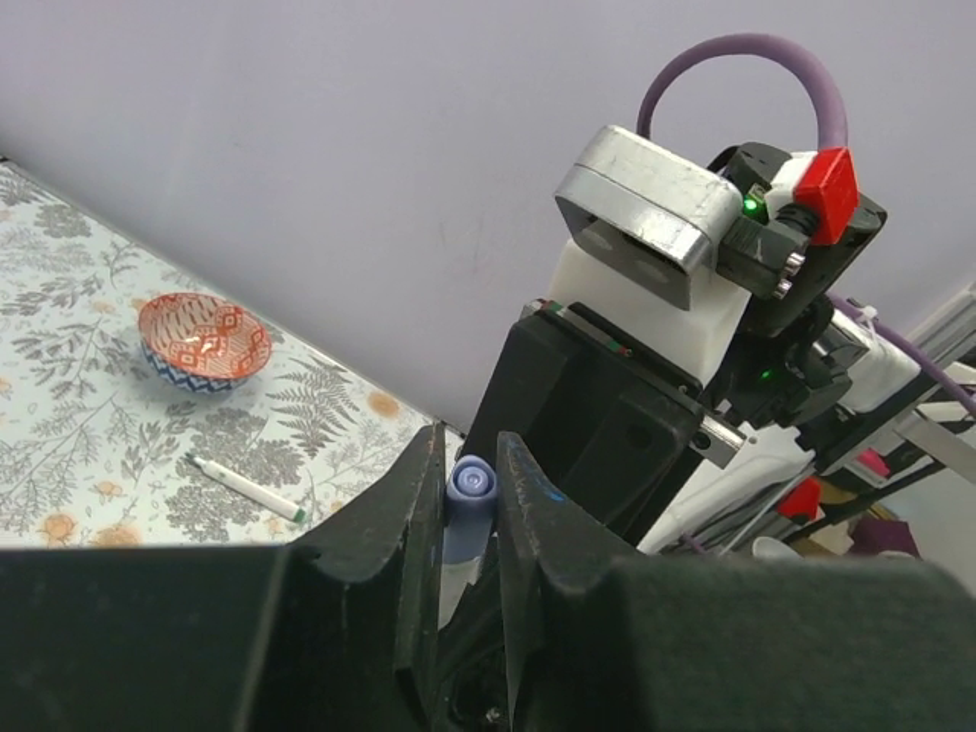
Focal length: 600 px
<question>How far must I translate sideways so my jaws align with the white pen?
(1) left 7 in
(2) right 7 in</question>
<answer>1</answer>
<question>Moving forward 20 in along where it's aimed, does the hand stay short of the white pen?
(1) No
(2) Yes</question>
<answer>1</answer>
